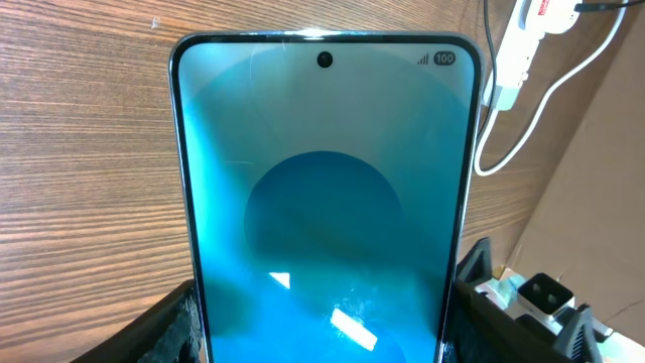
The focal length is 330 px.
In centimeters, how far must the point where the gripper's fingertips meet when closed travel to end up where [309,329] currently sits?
1.0

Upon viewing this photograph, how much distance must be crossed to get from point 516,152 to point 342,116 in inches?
24.47

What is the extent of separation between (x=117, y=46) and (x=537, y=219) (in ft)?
2.95

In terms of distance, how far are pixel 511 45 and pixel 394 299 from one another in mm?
444

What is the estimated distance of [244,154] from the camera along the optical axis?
0.08 meters

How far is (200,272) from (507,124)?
56.4 cm

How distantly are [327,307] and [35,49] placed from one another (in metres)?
0.22

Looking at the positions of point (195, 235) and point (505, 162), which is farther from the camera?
point (505, 162)

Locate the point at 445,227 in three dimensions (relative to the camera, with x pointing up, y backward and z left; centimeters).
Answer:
(-1.2, -8.5, -3.2)

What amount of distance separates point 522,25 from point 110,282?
0.52 m

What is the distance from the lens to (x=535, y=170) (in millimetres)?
684

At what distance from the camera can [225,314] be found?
0.09m

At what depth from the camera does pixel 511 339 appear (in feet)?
0.21

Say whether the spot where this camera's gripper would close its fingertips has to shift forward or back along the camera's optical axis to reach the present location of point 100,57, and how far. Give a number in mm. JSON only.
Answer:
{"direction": "forward", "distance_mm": 106}

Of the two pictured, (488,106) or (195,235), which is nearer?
(195,235)

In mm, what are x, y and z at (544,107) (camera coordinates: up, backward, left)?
(133, -576, -394)

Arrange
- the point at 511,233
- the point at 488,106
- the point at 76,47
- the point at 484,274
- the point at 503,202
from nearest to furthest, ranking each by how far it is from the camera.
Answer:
the point at 76,47, the point at 484,274, the point at 488,106, the point at 503,202, the point at 511,233

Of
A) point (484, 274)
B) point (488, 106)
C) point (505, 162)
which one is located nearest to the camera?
point (484, 274)

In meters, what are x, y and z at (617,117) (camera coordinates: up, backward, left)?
(0.132, -0.659, -0.600)

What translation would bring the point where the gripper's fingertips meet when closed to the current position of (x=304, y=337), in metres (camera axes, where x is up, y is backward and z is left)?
(-0.012, -0.002, 0.004)

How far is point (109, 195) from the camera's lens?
0.24 meters

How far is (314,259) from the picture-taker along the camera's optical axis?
0.09 meters

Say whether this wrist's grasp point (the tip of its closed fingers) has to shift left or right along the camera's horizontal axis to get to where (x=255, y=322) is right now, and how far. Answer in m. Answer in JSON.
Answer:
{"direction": "left", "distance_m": 0.019}

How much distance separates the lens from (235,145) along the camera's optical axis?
8.0 cm

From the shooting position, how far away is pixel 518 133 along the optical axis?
564mm

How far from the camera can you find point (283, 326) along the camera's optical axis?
9.6cm

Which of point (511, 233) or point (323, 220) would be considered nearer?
point (323, 220)
